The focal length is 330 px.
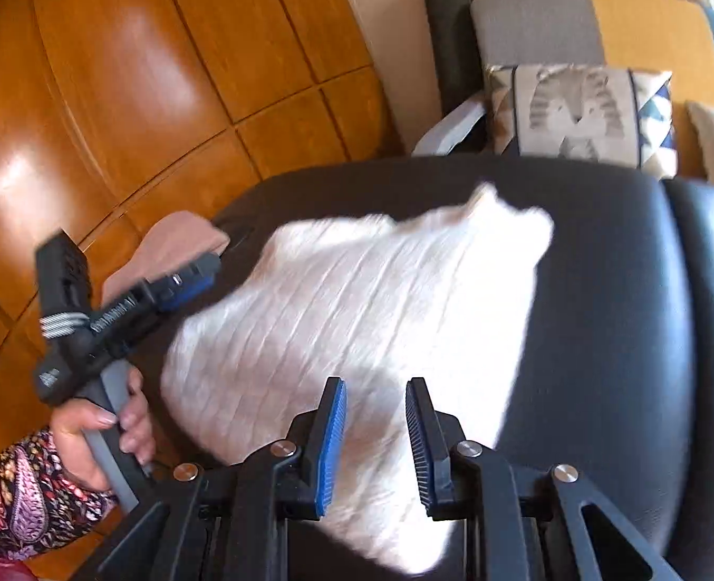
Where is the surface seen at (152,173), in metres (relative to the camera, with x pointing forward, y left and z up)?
(0.634, 0.498, 0.284)

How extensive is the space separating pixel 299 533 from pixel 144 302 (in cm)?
17.5

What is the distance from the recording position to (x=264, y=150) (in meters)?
0.874

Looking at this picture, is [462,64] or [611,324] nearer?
[611,324]

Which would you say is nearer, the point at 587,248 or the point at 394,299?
the point at 394,299

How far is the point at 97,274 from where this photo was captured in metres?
0.567

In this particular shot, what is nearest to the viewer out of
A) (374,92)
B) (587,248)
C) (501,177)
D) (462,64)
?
(587,248)

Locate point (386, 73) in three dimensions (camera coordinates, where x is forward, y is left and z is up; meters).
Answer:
(1.155, -0.113, 0.925)

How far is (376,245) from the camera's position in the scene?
0.224 metres

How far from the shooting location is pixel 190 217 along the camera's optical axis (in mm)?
569

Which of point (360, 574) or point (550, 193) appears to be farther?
point (550, 193)

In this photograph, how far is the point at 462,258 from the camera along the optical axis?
192 millimetres

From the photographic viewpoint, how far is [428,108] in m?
1.179

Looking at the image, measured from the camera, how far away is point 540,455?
145 mm

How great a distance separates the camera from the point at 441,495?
2.46 inches

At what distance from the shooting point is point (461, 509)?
6.0 cm

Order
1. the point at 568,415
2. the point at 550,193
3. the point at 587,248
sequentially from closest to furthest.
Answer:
the point at 568,415, the point at 587,248, the point at 550,193

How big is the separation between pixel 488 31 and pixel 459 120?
1.235ft

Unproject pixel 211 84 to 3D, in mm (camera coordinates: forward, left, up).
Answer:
(683, 401, 555)

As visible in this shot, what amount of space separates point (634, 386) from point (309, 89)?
1.137m

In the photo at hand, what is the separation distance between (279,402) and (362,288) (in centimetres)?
8.4

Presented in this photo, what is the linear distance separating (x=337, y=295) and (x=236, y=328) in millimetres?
75

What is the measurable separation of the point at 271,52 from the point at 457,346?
104.0 cm
